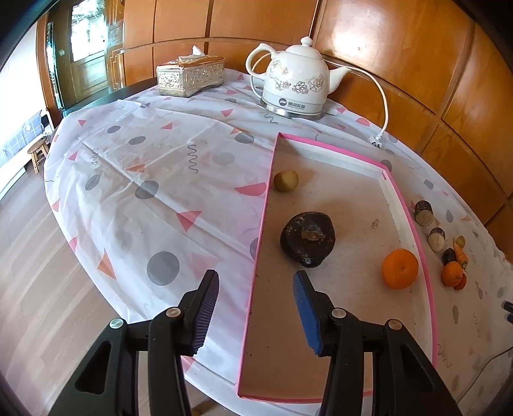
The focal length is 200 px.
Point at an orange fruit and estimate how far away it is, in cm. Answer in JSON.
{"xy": [399, 268], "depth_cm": 14.7}
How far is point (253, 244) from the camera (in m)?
0.179
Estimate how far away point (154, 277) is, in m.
0.148
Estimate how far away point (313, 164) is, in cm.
26.8
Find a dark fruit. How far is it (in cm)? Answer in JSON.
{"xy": [307, 239], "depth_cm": 15.9}
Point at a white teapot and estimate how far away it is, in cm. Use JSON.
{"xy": [298, 80], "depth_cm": 31.0}
